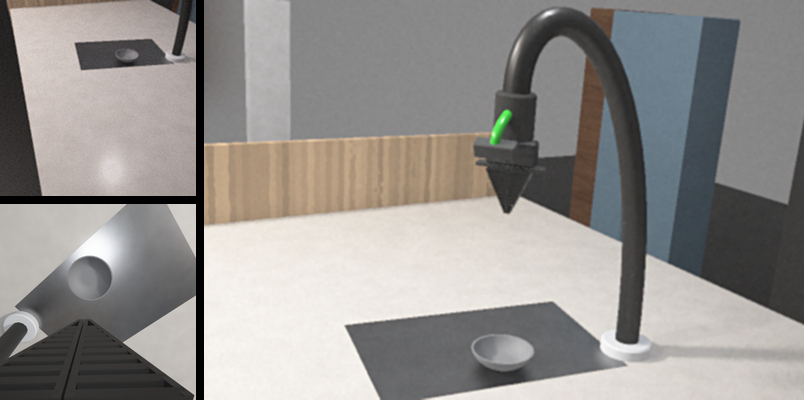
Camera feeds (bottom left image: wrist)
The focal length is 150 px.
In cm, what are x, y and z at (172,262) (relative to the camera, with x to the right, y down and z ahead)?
(17.7, -9.4, 35.9)

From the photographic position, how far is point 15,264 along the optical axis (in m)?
0.356

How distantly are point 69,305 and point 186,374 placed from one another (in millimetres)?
446

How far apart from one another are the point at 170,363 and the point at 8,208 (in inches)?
23.51

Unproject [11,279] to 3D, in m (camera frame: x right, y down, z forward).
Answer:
(-0.216, -0.057, 0.369)

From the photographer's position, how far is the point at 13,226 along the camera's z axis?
32.7cm

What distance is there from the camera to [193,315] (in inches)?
16.28

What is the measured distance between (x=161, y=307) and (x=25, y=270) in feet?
1.180

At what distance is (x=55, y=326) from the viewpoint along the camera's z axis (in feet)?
1.380

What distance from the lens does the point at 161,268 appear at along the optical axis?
1.193 ft

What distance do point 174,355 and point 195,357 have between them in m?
0.069

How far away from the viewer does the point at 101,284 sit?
0.371m

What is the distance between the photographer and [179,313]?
1.349ft

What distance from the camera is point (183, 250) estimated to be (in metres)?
0.349

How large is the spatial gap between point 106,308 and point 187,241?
0.241 m

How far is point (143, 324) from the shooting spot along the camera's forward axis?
1.383ft

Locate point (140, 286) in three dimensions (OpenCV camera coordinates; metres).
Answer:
(0.107, -0.040, 0.380)
